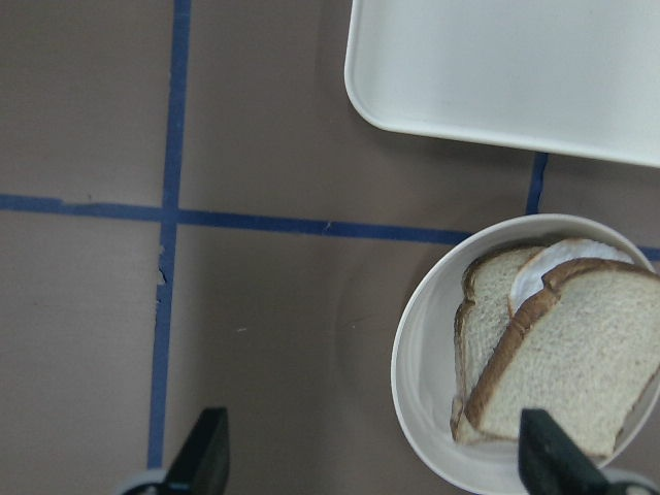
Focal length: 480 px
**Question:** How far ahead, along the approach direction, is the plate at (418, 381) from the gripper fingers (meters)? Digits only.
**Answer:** 0.166

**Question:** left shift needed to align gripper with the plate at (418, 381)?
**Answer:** No.

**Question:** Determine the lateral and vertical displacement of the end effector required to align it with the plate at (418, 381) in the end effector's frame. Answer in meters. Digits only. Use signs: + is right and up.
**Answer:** [0.045, -0.053]

